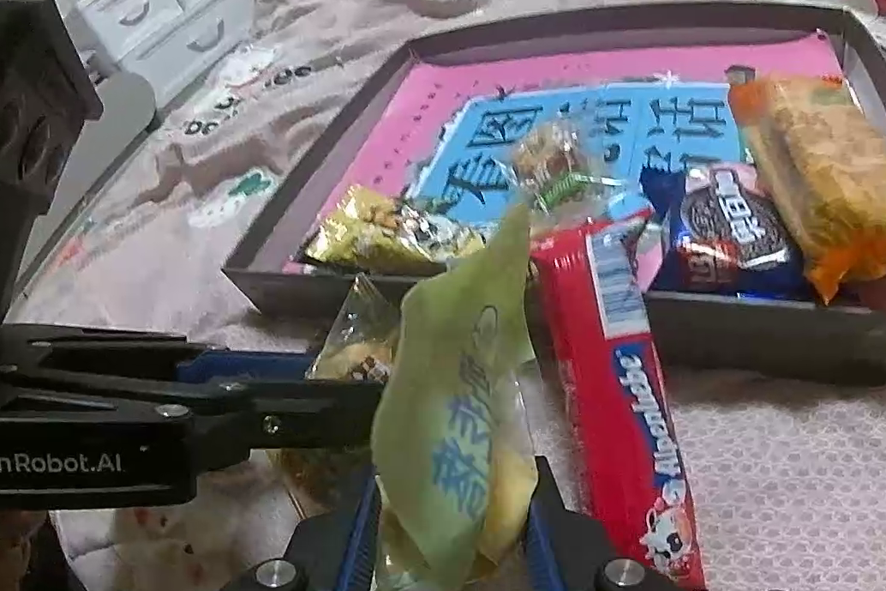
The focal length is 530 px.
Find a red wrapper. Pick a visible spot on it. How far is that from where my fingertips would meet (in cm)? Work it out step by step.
Where the fingertips would meet: at (456, 482), depth ≈ 12.9 cm
Red wrapper: at (594, 304), depth ≈ 12.4 cm
Forward = object depth - fingertip depth = 12.4 - 12.9 = -0.5 cm
Right of the fingertips ≈ 3.3 cm
Down from the fingertips ≈ -4.4 cm
Distance = sqrt(forward^2 + right^2 + down^2) = sqrt((-0.5)^2 + 3.3^2 + (-4.4)^2) = 5.5 cm
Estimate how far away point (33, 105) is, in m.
0.09
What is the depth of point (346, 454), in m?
0.16
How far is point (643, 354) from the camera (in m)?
0.12
